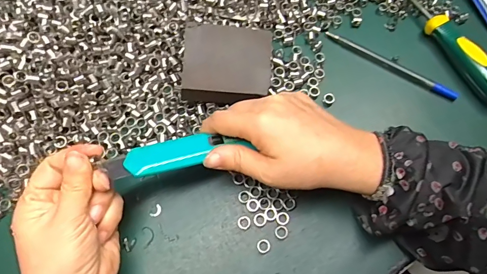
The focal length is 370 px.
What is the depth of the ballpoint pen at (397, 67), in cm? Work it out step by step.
Edge pixels: (324, 32), (457, 98)
True span parallel to the image plane: about 15.0 cm
Span in the image = sqrt((457 - 324)^2 + (98 - 32)^2) = 148 px
Depth = focal length * true span / span in the image = 370 * 15.0 / 148 = 37.5 cm
